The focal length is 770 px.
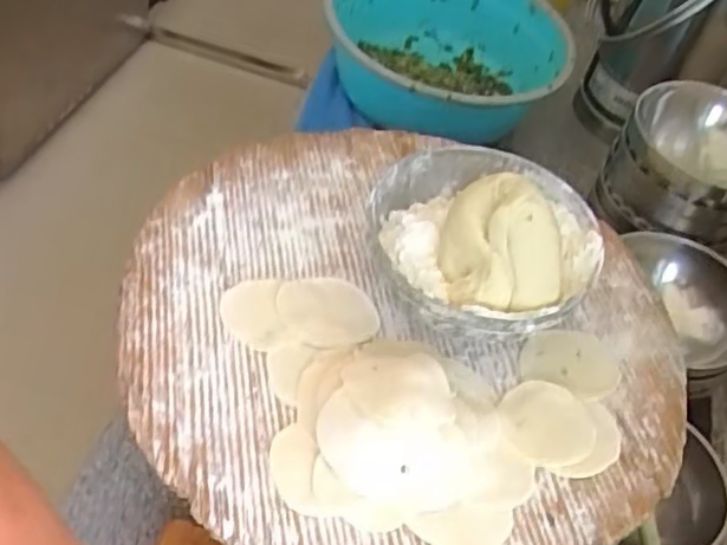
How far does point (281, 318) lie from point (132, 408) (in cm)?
12.1

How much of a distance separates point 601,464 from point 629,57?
0.54m

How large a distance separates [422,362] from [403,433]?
2.40 inches

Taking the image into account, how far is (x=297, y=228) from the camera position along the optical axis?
2.084 feet

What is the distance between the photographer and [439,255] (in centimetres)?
54.0

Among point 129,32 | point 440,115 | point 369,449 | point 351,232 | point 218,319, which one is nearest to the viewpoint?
point 369,449

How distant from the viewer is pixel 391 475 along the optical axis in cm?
47.2

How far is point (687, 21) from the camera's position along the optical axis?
818 millimetres

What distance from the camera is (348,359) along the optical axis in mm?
534

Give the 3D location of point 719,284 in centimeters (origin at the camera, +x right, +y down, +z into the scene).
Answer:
(30.0, 1.0, 65.4)

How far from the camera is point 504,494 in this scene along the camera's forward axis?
1.635 feet

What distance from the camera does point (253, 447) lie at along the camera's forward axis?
0.50 meters

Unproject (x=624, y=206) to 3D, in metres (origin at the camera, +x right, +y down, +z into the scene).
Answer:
(0.241, -0.061, 0.717)

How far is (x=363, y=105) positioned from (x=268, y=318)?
374mm

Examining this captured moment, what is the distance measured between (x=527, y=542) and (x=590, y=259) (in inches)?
7.93

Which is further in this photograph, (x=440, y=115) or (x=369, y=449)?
(x=440, y=115)

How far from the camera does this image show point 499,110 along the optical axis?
0.82m

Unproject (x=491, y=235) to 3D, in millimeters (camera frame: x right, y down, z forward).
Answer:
(85, -24, 517)

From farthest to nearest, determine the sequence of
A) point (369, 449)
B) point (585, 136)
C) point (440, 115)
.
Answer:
point (585, 136)
point (440, 115)
point (369, 449)

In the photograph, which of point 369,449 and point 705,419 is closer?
point 369,449

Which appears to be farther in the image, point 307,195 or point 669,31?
point 669,31

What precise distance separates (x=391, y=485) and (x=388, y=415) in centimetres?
4.3

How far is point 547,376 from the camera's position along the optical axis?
566 mm
